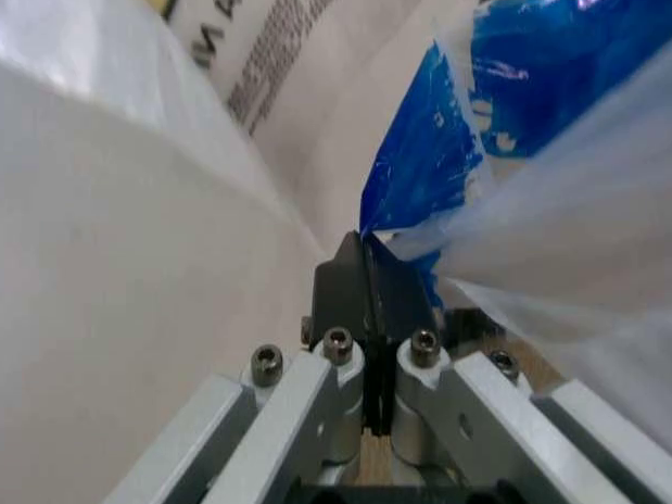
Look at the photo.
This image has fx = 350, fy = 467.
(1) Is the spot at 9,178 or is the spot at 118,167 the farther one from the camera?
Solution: spot at 118,167
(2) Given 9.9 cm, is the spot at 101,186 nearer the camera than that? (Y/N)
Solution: N
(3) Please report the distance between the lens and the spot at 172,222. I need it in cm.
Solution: 24.5
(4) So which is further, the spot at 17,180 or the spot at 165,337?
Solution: spot at 165,337
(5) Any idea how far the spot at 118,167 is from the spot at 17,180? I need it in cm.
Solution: 4.8
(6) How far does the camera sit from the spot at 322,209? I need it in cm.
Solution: 34.9
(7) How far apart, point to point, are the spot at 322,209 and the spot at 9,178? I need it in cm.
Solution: 23.1
